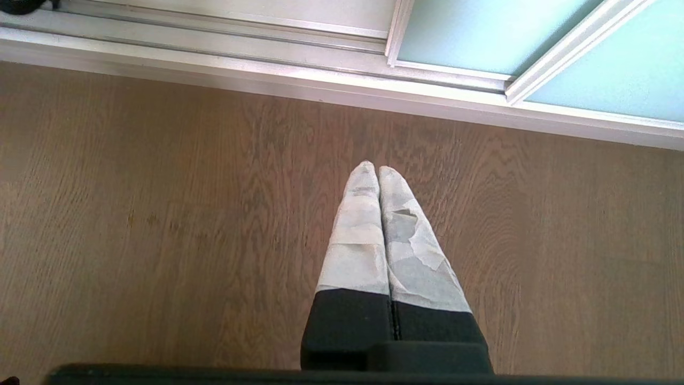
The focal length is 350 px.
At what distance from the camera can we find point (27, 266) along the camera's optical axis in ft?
1.923

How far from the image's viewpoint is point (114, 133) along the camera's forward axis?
617 millimetres

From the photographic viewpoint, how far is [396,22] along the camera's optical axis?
456 millimetres

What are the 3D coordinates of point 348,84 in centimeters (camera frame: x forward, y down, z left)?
(57.3, -18.3, -0.8)

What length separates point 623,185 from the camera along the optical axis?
0.642 metres

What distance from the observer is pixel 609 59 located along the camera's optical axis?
407mm

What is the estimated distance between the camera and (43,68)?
62.8 centimetres

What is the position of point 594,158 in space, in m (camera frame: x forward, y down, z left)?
(0.641, -0.069, -0.473)

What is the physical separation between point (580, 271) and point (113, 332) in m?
0.833

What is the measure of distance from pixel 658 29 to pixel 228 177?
609mm

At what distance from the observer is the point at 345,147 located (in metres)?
0.627

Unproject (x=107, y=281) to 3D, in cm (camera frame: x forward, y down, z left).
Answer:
(58.8, 15.0, 40.7)

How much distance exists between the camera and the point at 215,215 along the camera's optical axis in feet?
1.991

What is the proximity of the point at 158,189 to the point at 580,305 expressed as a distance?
2.595 feet

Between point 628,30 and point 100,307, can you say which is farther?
point 100,307

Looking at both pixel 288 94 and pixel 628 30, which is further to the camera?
pixel 288 94

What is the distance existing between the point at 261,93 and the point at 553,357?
712mm

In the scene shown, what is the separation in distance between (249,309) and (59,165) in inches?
16.82

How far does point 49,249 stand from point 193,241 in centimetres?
24.7

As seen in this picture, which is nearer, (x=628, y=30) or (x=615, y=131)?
(x=628, y=30)

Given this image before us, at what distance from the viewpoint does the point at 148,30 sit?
0.568 m
